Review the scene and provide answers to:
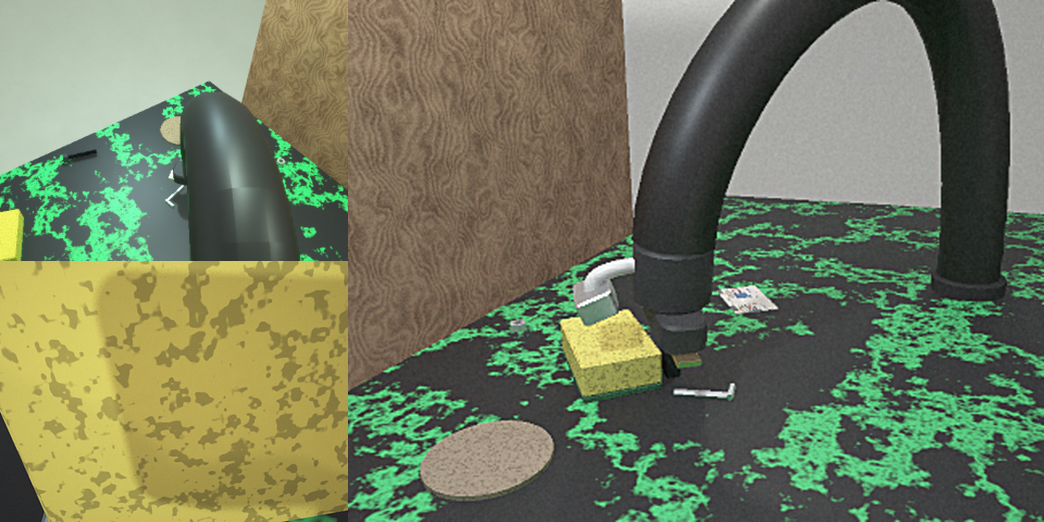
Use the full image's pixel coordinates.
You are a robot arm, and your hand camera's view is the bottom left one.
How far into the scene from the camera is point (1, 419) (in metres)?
0.078

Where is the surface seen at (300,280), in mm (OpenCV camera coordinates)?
(18, -15, 34)

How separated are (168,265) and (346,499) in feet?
0.175

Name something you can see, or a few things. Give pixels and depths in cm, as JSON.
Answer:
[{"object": "sponge", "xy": [178, 387], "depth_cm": 3.9}]

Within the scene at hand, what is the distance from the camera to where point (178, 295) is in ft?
0.112

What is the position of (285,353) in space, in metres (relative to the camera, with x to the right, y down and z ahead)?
(0.017, -0.006, 0.038)

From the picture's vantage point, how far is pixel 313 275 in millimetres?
34

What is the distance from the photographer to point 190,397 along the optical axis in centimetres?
3.9

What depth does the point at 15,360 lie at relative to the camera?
35mm

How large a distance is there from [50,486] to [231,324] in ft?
0.132

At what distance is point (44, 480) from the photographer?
4.3 cm

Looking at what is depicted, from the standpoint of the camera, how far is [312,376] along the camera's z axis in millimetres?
39

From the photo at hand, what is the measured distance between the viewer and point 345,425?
0.043 meters
